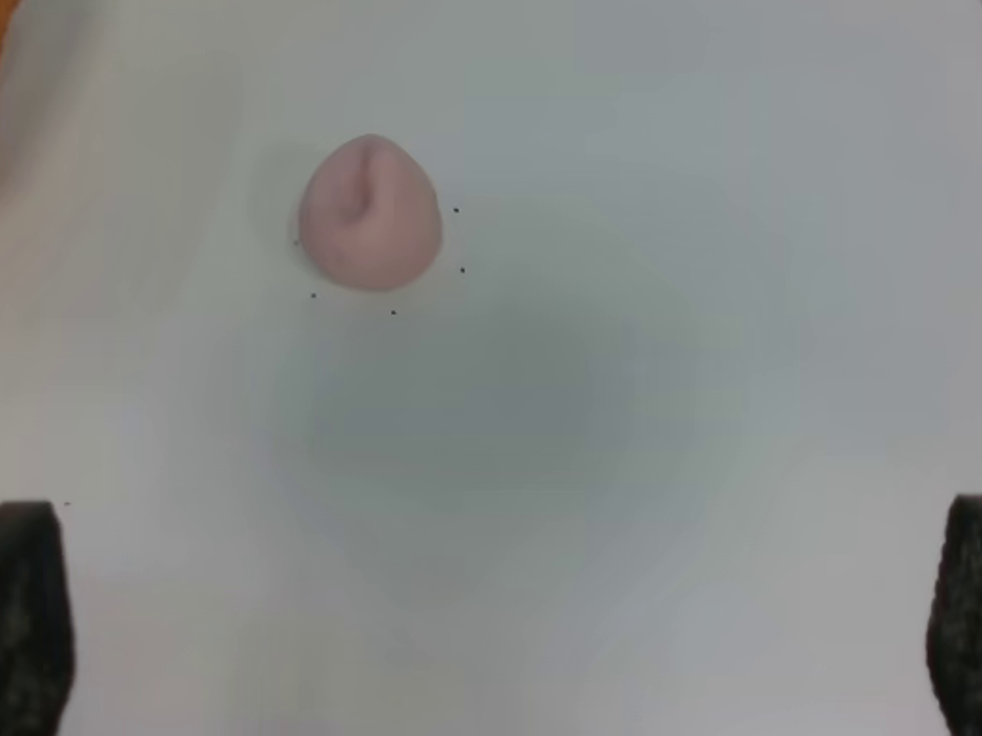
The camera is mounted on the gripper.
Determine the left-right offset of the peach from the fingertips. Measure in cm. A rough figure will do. Left by 3 centimeters.
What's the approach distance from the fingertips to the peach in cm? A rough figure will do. About 35 centimeters.
